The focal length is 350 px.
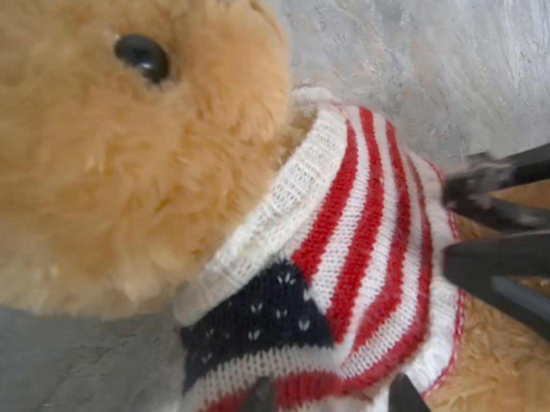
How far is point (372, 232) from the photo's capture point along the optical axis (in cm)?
11.8

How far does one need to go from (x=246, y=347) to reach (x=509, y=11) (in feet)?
1.58

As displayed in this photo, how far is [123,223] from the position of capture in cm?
9.9

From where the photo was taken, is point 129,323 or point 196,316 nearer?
point 196,316

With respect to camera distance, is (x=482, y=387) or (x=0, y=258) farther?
(x=482, y=387)

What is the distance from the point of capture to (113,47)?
0.10m

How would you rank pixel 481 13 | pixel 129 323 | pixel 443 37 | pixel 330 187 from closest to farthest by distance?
1. pixel 330 187
2. pixel 129 323
3. pixel 443 37
4. pixel 481 13

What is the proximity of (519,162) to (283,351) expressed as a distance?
0.10m

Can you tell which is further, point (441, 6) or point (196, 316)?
point (441, 6)

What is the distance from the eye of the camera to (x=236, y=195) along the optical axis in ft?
0.35

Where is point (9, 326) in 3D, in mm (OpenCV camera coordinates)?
(-105, 45, 161)

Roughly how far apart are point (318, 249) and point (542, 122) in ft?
1.30

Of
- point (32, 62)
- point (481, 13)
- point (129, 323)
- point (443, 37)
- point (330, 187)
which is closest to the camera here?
point (32, 62)

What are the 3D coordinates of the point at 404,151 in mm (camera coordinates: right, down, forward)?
(61, -24, 153)

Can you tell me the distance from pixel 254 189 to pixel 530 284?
0.320 feet

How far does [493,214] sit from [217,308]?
10.4 cm

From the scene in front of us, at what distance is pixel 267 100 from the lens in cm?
10.9

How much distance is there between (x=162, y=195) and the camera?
10.1 cm

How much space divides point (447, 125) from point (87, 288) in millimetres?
292

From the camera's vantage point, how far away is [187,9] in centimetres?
11.2

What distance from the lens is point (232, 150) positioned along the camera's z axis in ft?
0.34

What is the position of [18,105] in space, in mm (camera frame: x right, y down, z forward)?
(-60, -23, 93)

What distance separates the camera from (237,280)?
0.355 ft
